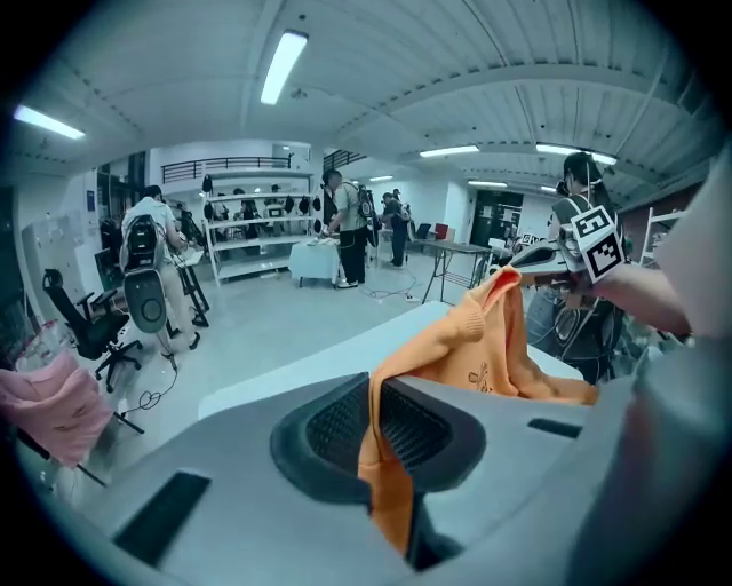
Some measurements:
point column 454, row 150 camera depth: 2.46 m
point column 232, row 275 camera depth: 2.48 m
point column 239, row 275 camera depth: 2.81 m
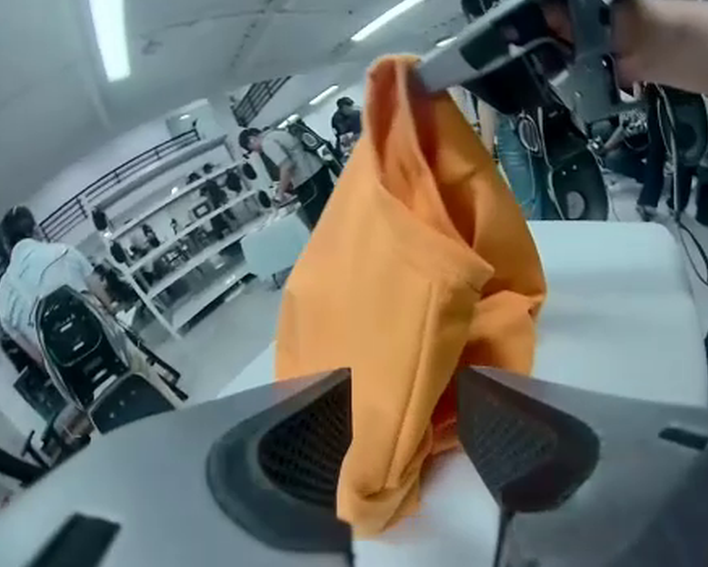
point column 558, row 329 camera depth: 0.22 m
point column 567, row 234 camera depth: 0.32 m
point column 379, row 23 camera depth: 2.15 m
